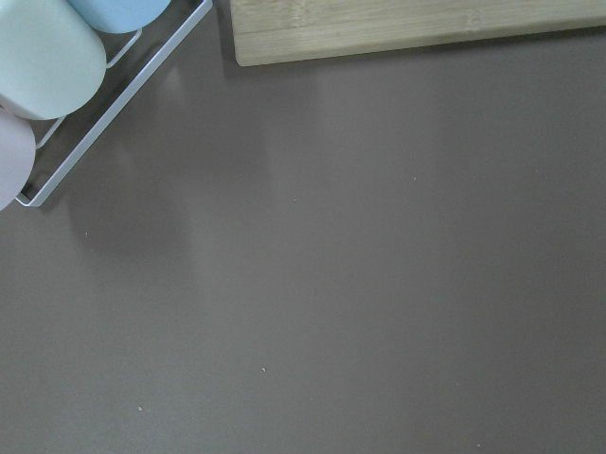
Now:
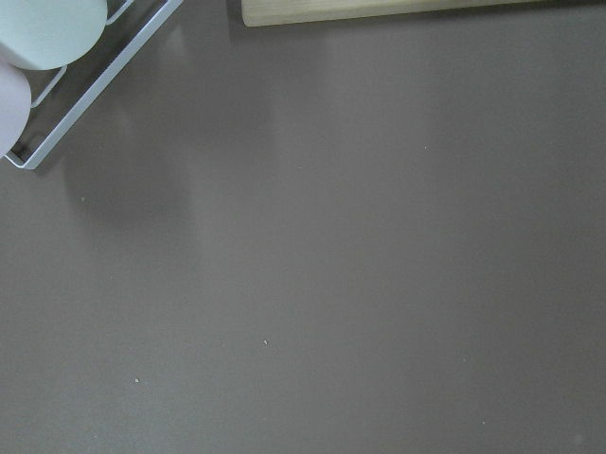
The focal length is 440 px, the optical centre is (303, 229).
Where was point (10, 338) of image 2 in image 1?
[19, 368]
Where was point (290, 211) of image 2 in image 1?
[285, 242]
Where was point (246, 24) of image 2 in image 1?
[240, 64]
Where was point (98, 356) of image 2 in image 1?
[103, 385]
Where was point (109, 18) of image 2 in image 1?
[109, 62]
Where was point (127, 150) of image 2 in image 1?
[128, 187]
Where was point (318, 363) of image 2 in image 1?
[316, 390]
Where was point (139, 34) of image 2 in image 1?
[138, 76]
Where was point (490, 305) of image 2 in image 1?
[484, 331]
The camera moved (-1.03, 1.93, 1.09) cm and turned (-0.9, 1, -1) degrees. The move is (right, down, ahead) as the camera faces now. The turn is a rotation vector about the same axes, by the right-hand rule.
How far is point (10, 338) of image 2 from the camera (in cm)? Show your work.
Same point in image 1: (19, 368)
Lens distortion: small
Corrected for the turn = (19, 368) rotated by (0.9, -1, 1) degrees = (7, 357)
Shift in y = 357 − 338 = 19 px
Pixels from centre = 357 − 229 = 128 px
Depth = (focal length × move down − pixels from centre × move ahead) / shift = (440 × 1.93 − 128 × 1.09) / 19 = (849.2 − 139.52) / 19 = 709.68 / 19 = 37.4 cm
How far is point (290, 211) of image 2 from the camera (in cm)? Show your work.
Same point in image 1: (285, 242)
Lens distortion: small
Corrected for the turn = (285, 242) rotated by (0.9, -1, 1) degrees = (277, 235)
Shift in y = 235 − 211 = 24 px
Pixels from centre = 235 − 229 = 6 px
Depth = (focal length × move down − pixels from centre × move ahead) / shift = (440 × 1.93 − 6 × 1.09) / 24 = (849.2 − 6.54) / 24 = 842.66 / 24 = 35.1 cm
